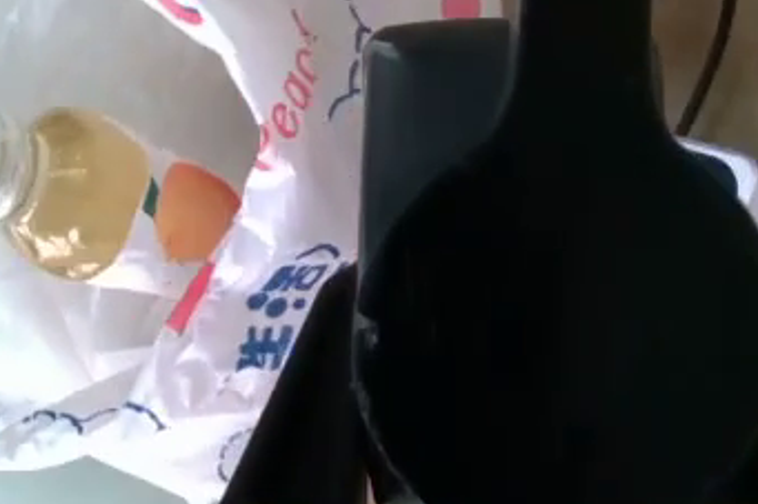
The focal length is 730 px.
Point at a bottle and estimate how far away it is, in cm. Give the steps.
Position in the image: (112, 214)
Edge pixels: (32, 261), (107, 117)
Size in pixels = √((107 − 32)² + (261 − 117)²) = 162 px
Actual size ≈ 6.0 cm
Distance = focal length × actual size ÷ size in pixels = 730 × 6.0 ÷ 162 = 27.0 cm
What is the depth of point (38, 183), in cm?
24.9
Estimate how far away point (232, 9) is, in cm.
22.5
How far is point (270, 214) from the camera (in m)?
0.232
